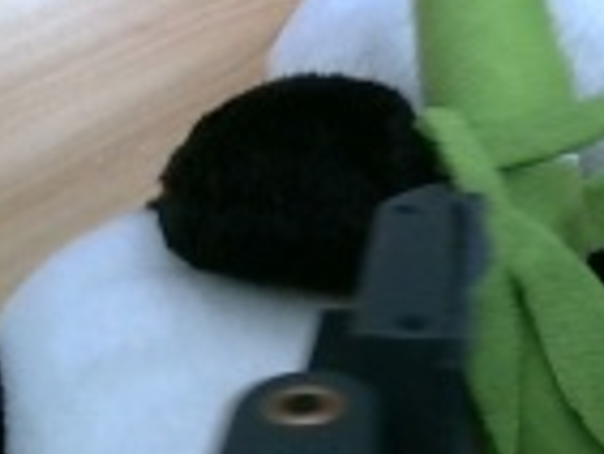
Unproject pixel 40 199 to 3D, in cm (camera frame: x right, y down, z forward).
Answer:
(-6.1, -0.7, 23.8)

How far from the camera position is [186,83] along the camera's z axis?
25.7 centimetres

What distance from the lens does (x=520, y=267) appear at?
0.095m

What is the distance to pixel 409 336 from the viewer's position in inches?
2.91

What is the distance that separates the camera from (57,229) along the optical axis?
23.4 centimetres

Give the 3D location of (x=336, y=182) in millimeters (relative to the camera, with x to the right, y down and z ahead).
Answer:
(4, -5, 103)

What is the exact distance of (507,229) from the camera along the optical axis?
0.098 metres

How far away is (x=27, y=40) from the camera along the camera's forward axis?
0.863ft

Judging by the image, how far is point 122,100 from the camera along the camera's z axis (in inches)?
9.98

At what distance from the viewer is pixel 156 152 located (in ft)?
0.805

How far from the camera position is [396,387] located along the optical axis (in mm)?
75
